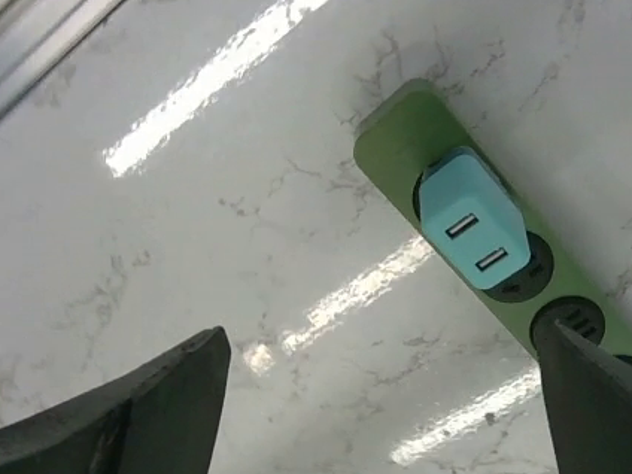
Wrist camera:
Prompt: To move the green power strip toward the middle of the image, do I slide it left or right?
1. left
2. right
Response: 1

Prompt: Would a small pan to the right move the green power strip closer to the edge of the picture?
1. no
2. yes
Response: 1

